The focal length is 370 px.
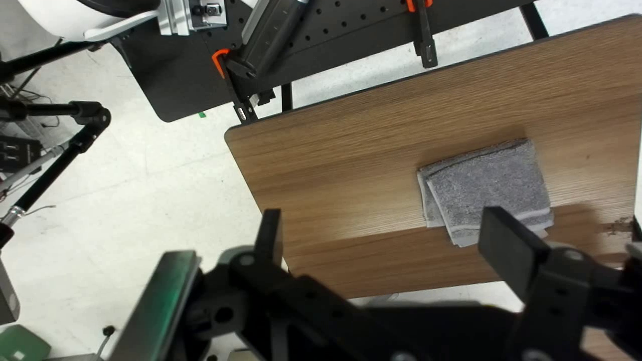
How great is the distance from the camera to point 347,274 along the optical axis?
0.812m

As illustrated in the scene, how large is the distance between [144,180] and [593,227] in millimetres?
1736

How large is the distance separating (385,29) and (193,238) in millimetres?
1715

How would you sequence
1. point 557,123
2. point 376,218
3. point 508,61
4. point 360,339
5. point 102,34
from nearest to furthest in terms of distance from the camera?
point 360,339, point 102,34, point 508,61, point 557,123, point 376,218

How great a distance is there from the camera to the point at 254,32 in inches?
18.93

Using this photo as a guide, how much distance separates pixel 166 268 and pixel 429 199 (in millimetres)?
614

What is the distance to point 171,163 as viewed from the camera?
5.538ft

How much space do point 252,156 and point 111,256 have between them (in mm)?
1865

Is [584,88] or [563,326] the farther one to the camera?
[584,88]

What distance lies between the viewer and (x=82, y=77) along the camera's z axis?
148.9cm

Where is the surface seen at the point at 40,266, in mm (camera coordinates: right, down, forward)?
(-1725, 522, 2258)

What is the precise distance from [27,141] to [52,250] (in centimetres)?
103.6

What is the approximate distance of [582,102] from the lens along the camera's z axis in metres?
0.541

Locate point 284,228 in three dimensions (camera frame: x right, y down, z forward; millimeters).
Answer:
(-79, 96, 764)

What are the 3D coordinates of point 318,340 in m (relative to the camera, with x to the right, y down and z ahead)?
(-0.001, 0.034, 0.080)

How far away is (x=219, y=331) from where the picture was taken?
0.375 ft

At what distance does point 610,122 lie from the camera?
552 mm

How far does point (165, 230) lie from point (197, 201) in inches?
12.06

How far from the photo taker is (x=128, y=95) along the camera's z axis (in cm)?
151.3

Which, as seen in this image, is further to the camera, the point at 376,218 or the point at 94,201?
the point at 94,201

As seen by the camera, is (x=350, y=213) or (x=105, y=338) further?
(x=105, y=338)

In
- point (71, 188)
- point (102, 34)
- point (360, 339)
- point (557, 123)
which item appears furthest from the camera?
point (71, 188)

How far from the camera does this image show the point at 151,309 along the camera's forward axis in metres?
0.091
